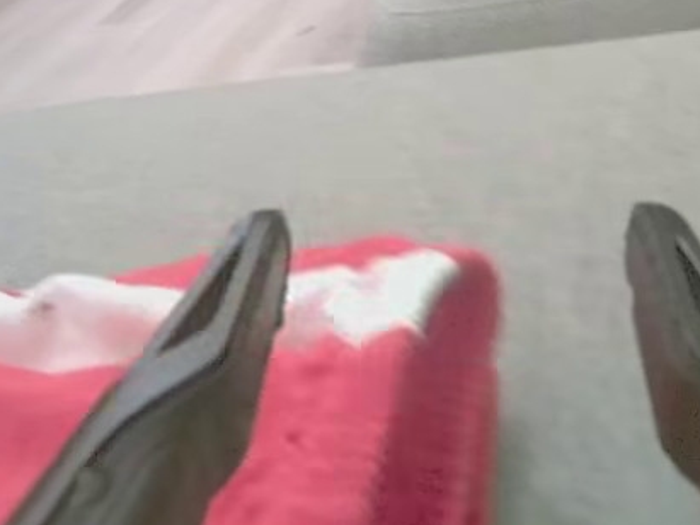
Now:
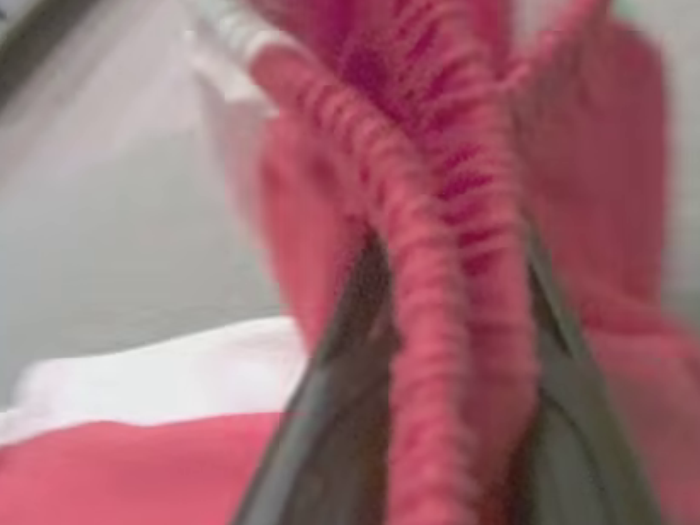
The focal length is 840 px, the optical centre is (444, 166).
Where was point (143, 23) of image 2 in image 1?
out of view
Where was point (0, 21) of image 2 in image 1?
out of view
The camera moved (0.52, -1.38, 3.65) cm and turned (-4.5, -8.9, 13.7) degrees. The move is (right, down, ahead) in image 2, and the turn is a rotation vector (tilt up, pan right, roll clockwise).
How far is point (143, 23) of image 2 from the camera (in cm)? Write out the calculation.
Match in image 1: out of view, so can't triangulate
Estimated depth ≈ 216.1 cm
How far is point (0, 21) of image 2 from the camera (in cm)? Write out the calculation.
Match in image 1: out of view, so can't triangulate
Estimated depth ≈ 226.4 cm
